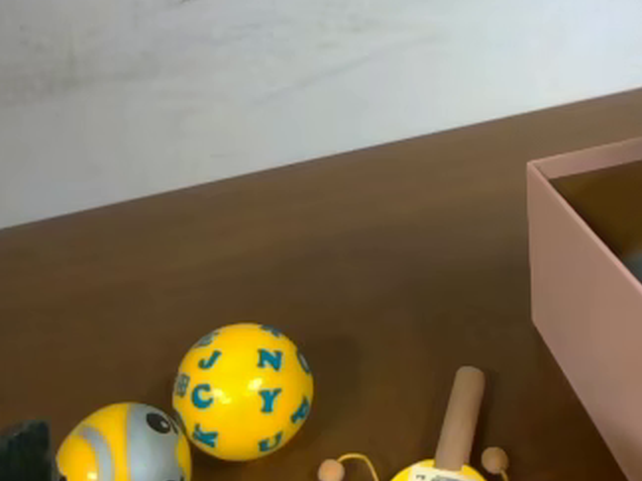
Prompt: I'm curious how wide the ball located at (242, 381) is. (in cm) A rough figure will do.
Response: 6

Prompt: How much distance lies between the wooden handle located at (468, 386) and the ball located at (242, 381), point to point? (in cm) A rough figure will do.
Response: 11

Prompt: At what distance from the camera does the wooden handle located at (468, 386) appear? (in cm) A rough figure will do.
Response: 31

